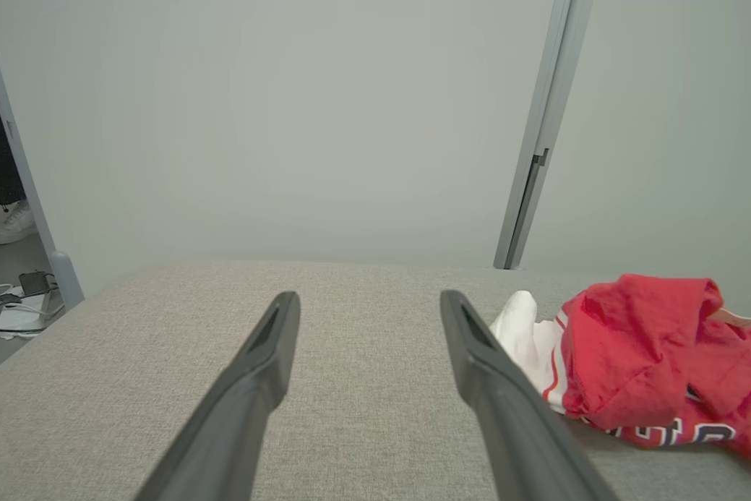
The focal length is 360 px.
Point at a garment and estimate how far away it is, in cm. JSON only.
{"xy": [646, 364], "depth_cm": 21.2}
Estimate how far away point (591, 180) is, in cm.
73.9
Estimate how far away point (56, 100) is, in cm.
61.6
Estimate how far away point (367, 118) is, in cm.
66.4
